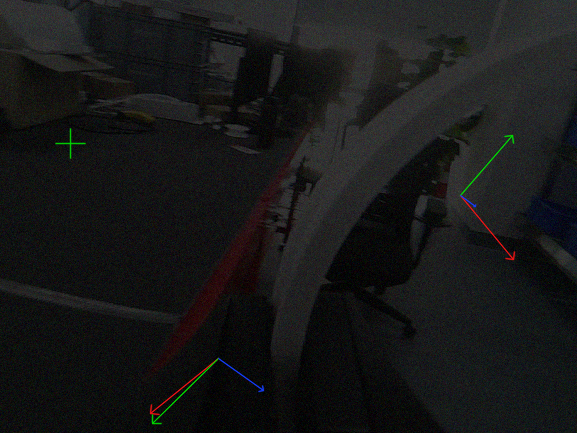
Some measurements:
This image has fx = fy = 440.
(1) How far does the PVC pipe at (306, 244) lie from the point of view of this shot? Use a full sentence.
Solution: The PVC pipe at (306, 244) has a depth from the camera of 0.09 m.
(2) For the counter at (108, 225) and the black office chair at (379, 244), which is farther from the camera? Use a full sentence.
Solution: Comparing the black office chair at (379, 244) and the counter at (108, 225), the more distant object is the black office chair.
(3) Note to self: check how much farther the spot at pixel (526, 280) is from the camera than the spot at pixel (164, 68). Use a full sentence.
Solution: Along the optical axis, the spot at pixel (526, 280) is offset behind the spot at pixel (164, 68) by 0.38 m.
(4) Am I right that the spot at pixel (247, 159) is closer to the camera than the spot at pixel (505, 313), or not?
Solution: Yes.
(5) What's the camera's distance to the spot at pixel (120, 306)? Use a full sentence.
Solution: From the lens, the spot at pixel (120, 306) is about 0.70 m away.
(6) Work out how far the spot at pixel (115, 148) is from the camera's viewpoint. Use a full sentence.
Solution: The spot at pixel (115, 148) lies at roughly 1.48 m from the camera.
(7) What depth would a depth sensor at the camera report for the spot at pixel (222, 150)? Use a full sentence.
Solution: Looking through the camera, the spot at pixel (222, 150) is about 1.65 m away.
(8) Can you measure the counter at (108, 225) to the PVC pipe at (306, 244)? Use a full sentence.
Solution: Between the counter at (108, 225) and the PVC pipe at (306, 244), the distance is 0.93 m.
